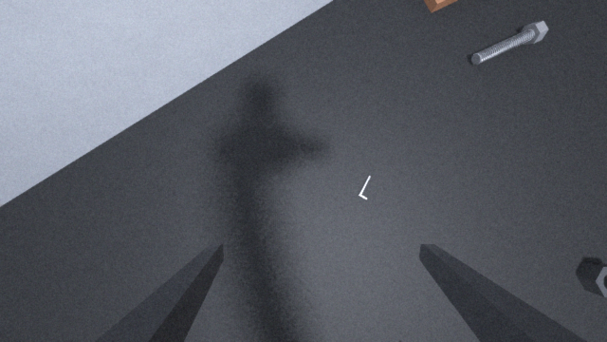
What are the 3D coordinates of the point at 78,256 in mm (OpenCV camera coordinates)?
(-330, 126, 315)

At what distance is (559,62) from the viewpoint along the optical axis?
32.5cm

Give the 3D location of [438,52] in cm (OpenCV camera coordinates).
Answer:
(20.7, -18.1, 32.9)

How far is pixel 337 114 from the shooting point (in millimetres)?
325

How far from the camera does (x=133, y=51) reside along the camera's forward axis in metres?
0.478

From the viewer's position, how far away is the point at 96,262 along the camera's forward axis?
31.4 cm

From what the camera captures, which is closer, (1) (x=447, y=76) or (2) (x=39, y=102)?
(1) (x=447, y=76)

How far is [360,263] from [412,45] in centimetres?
33.7

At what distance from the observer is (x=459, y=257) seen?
0.305m

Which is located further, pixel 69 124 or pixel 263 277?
pixel 69 124

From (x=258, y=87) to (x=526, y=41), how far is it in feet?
1.318

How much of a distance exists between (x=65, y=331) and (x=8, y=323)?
86mm

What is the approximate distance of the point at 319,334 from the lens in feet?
0.985

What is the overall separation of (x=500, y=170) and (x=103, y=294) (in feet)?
1.976

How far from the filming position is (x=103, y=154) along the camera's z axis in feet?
1.071

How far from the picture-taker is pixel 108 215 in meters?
0.319

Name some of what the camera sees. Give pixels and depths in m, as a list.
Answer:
- hex key (364,187): 0.312 m
- nut (594,277): 0.283 m
- bolt (525,37): 0.309 m
